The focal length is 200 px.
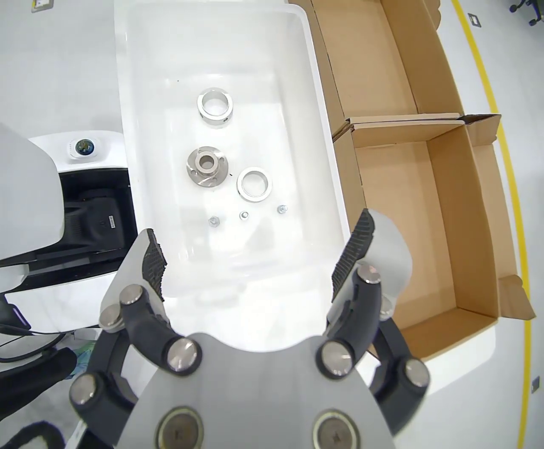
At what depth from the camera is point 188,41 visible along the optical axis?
0.294m

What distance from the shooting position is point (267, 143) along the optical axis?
0.302 metres

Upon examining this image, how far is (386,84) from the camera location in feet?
1.131

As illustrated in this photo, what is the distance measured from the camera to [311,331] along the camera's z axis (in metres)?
0.296

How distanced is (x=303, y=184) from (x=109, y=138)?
59.2cm

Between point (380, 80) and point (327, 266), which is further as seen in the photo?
point (380, 80)

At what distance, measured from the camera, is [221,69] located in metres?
0.299

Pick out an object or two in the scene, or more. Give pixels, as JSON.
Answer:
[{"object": "rings", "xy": [214, 106]}]

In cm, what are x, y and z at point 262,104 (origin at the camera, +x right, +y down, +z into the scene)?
(0.2, -17.0, 30.5)

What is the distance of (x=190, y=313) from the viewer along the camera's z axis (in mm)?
273

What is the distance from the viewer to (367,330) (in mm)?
66

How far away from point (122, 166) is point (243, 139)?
0.468 metres

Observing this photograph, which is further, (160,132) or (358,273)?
(160,132)

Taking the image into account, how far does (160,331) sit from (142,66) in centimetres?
35.9

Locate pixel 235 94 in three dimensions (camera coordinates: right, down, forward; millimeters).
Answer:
(-38, -183, 299)

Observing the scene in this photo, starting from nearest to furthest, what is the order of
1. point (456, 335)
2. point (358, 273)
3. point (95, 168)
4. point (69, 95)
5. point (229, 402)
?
1. point (229, 402)
2. point (358, 273)
3. point (456, 335)
4. point (95, 168)
5. point (69, 95)

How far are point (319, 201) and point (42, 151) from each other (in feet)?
1.342

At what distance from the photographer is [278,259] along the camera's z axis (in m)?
0.294
